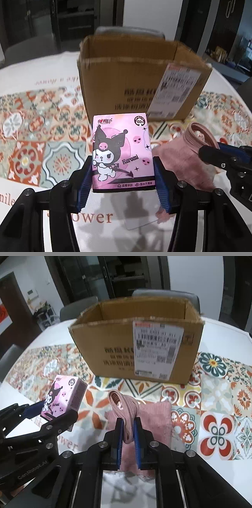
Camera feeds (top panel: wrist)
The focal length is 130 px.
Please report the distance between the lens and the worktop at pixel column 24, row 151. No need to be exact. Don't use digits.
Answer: twenty-three centimetres
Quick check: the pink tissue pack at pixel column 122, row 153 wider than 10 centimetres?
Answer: no
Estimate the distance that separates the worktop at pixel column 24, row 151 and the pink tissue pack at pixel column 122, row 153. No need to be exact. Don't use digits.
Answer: twenty-five centimetres
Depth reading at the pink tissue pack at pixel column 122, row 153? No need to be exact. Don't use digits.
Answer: ten centimetres
